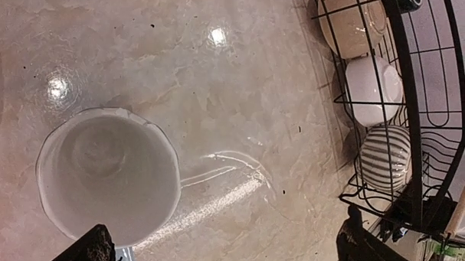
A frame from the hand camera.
Q1. In this photo, is the gripper on the left or the right side of the striped dish at (382, 159)?
A1. left

Q2. Say the gripper slides left. Does it end up farther from the white bowl at (361, 73)?
A2. yes

Q3. Measured from the white bowl at (361, 73), is the striped dish at (382, 159) up or down in the camera frame?
A3. down

Q4. Does 10 centimeters of forward motion overshoot the white bowl at (361, 73), in terms of where the gripper's fingertips end up?
A4. no

Q5. Would the fingertips end up beyond the striped dish at (382, 159) if the gripper moved forward exactly 30 centimeters?
A5. yes

